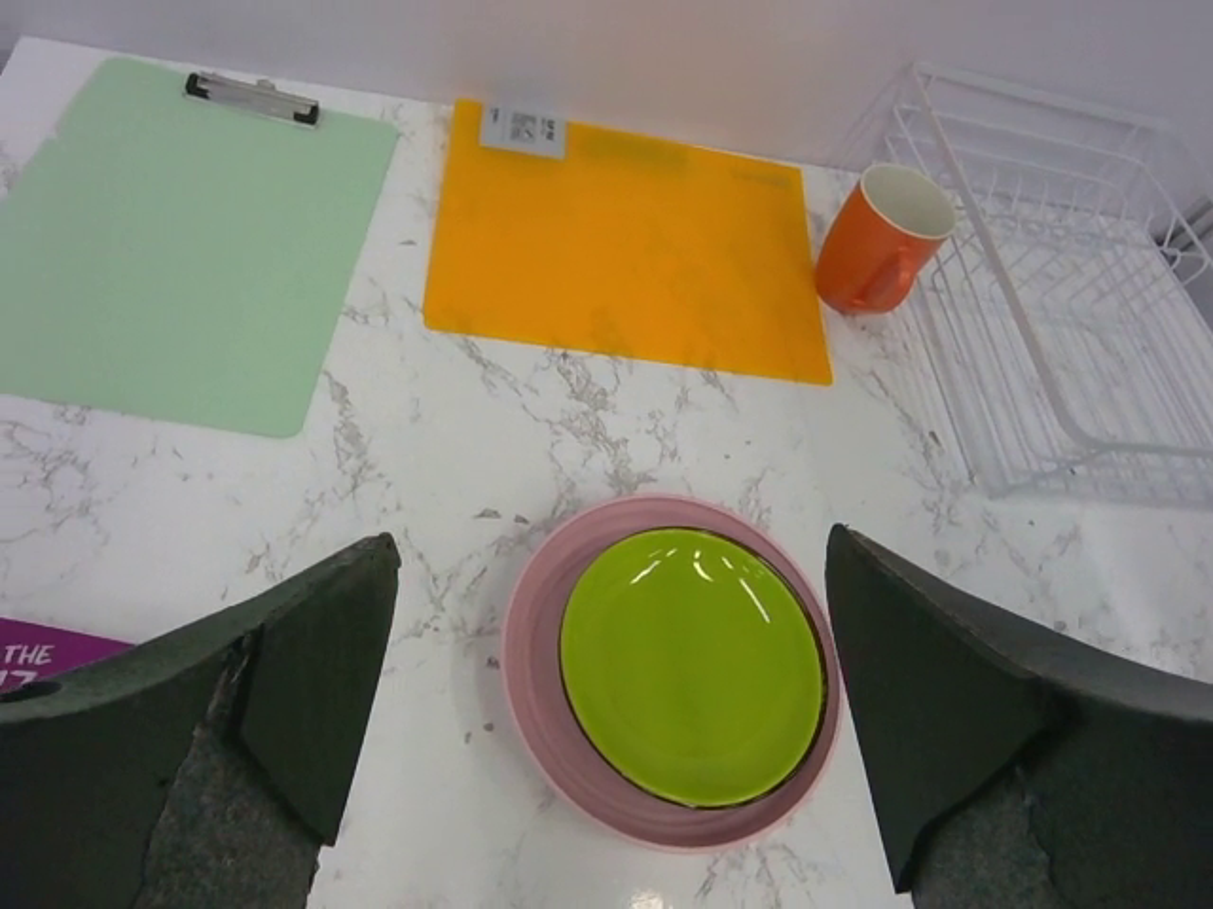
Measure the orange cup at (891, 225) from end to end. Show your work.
True size ~ 12.1 cm
Edge pixels: (836, 309), (924, 177)
Size in the image = sqrt((924 - 836)**2 + (309 - 177)**2) = 159 px
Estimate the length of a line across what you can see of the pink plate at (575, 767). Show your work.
True size ~ 19.3 cm
Edge pixels: (613, 500), (728, 843)
Size in the image = sqrt((728 - 613)**2 + (843 - 500)**2) = 362 px
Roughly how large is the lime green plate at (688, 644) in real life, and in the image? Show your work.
True size ~ 15.1 cm
Edge pixels: (627, 538), (755, 795)
Size in the image = sqrt((755 - 627)**2 + (795 - 538)**2) = 287 px
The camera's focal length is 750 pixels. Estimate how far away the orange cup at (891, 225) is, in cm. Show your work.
Depth = focal length * true size / size in the image = 750 * 12.1 / 159 = 57.1 cm
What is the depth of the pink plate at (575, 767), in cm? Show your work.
Depth = focal length * true size / size in the image = 750 * 19.3 / 362 = 40.0 cm
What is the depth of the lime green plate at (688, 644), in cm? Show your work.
Depth = focal length * true size / size in the image = 750 * 15.1 / 287 = 39.5 cm
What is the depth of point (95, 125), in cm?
52.5
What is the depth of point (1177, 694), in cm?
6.9
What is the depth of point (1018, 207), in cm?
78.6
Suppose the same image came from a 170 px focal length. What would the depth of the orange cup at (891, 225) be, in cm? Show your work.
Depth = focal length * true size / size in the image = 170 * 12.1 / 159 = 12.9 cm
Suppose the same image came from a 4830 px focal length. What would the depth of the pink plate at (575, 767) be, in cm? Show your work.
Depth = focal length * true size / size in the image = 4830 * 19.3 / 362 = 257.5 cm
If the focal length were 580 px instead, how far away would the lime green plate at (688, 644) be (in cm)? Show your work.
Depth = focal length * true size / size in the image = 580 * 15.1 / 287 = 30.5 cm
